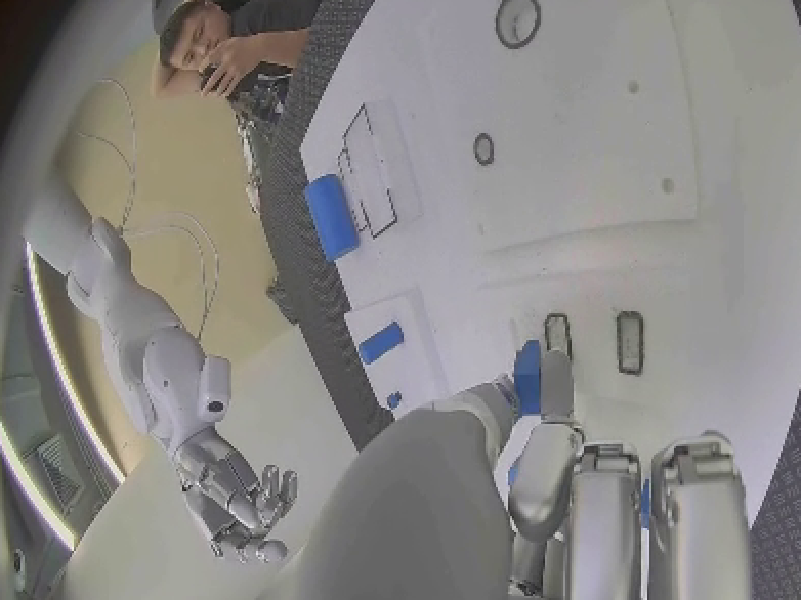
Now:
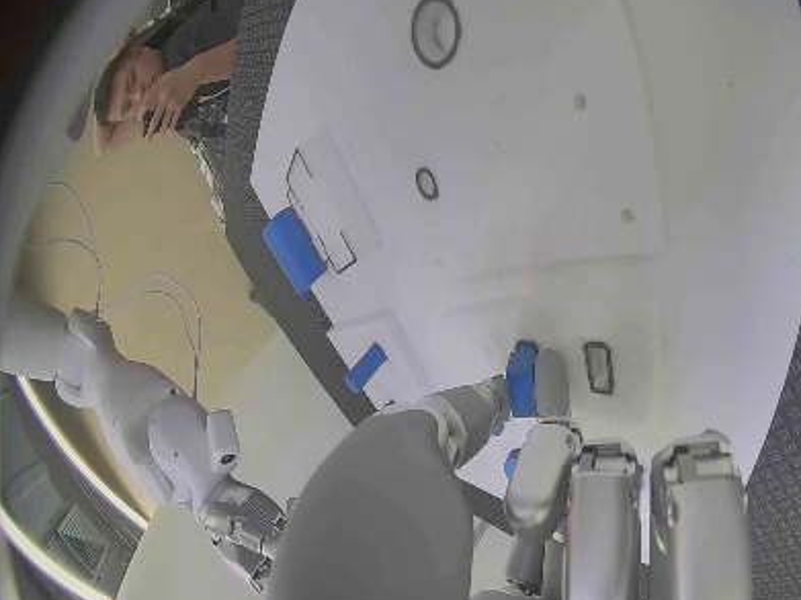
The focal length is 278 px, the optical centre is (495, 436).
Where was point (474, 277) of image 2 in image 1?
[514, 245]
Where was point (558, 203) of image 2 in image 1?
[606, 172]
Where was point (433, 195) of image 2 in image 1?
[487, 161]
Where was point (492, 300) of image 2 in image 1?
[528, 270]
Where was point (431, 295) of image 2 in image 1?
[464, 269]
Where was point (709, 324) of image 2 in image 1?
[737, 299]
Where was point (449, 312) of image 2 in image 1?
[480, 286]
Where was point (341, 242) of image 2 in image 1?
[385, 202]
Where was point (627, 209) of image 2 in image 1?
[668, 179]
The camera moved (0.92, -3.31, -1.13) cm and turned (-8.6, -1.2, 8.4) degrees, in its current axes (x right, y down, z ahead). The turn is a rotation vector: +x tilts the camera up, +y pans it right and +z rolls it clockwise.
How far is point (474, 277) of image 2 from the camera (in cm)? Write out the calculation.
Same point in image 1: (514, 245)
Lens distortion: too large to triangulate
Depth ≈ 12.2 cm
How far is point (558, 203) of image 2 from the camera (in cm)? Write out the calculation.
Same point in image 1: (606, 172)
Lens distortion: too large to triangulate
Depth ≈ 7.8 cm
